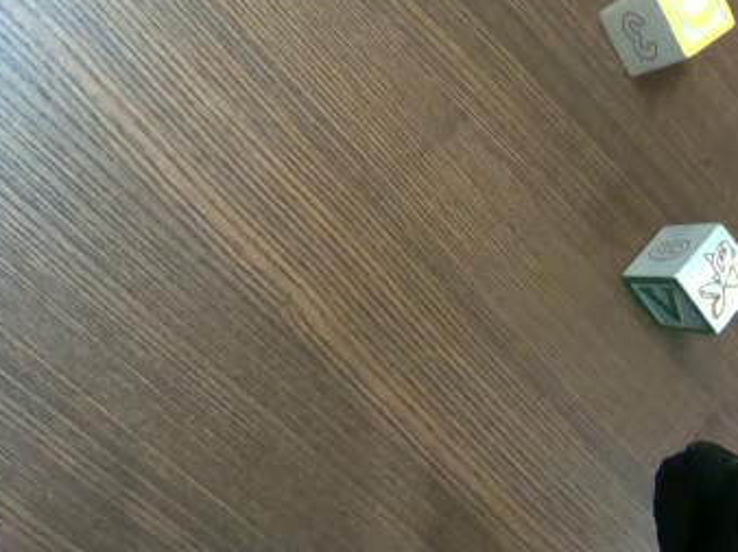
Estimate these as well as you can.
- the cream cube at (691,276)_width (cm): 4.0
